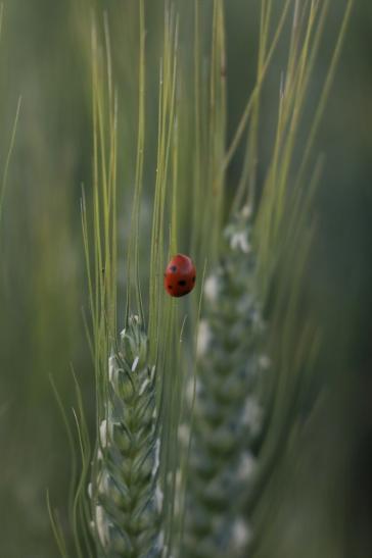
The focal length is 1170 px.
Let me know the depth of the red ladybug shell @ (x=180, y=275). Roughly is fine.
Approximately 202 millimetres.
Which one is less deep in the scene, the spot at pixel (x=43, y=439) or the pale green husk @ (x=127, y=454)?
The pale green husk @ (x=127, y=454).
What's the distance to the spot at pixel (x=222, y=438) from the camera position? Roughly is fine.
Approximately 246 millimetres.
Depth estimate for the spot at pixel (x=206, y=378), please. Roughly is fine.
Approximately 245 millimetres.
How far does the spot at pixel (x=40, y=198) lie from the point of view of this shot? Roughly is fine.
Approximately 253 millimetres.
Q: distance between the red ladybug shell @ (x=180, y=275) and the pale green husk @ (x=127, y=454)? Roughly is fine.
Approximately 32 millimetres.
